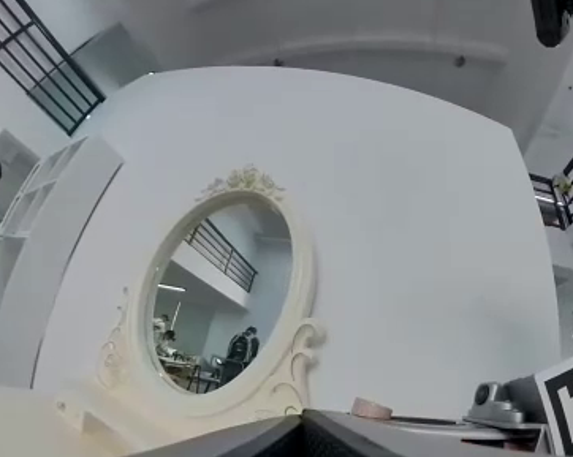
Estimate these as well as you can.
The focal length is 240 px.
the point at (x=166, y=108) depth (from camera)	160.0 cm.
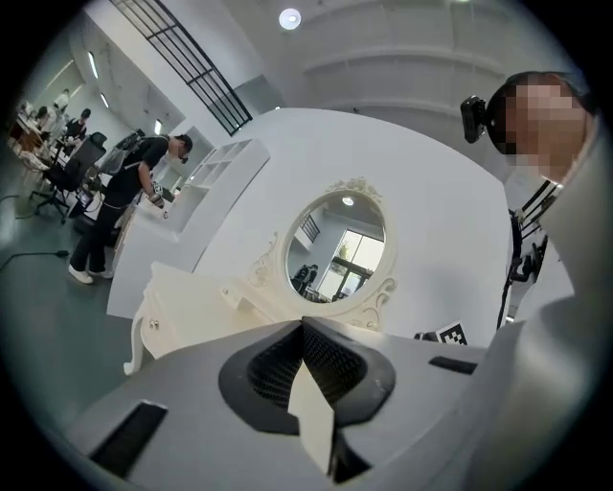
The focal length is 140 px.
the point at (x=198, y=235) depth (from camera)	102.0 cm.
